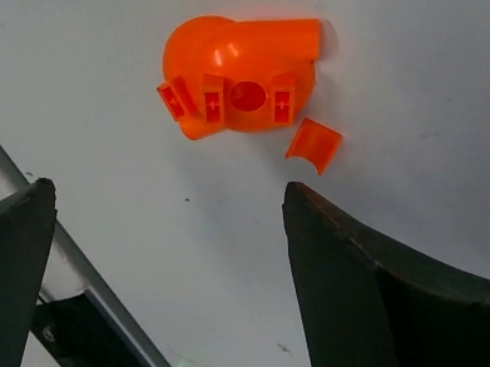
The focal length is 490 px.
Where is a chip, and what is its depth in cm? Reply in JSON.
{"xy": [313, 144], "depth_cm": 18.8}
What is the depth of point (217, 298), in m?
0.264
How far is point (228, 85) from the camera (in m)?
0.174
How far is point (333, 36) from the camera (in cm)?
17.0
